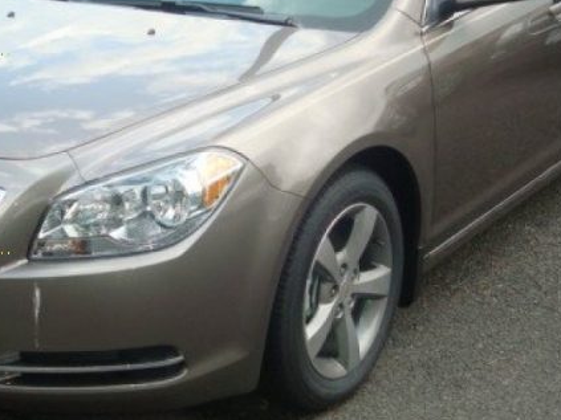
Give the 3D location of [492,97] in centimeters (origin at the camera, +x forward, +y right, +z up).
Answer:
(418, 72, 38)

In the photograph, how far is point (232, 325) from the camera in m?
3.16

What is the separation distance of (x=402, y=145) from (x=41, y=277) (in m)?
1.23

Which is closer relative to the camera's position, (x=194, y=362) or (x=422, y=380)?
(x=194, y=362)

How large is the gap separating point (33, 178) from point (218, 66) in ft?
2.48

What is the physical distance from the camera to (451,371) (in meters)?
3.89

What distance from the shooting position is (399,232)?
3.81 metres

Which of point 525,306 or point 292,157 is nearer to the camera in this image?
point 292,157

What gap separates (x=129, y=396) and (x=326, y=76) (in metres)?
1.08

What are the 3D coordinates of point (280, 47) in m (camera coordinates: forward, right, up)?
(3.67, 0.00, 0.49)

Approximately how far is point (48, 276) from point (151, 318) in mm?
274

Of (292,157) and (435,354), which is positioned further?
(435,354)

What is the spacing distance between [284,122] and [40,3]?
50.4 inches

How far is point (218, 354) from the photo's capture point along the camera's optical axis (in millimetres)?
3172

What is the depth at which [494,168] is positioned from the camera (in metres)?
4.29

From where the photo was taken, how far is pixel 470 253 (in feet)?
15.9

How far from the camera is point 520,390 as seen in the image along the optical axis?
12.4 feet

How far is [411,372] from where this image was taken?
3878 mm

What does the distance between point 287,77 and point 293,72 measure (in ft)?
0.13

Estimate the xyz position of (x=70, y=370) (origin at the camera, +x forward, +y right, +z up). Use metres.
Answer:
(3.07, -0.52, -0.40)

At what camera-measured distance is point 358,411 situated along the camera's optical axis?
11.9 ft
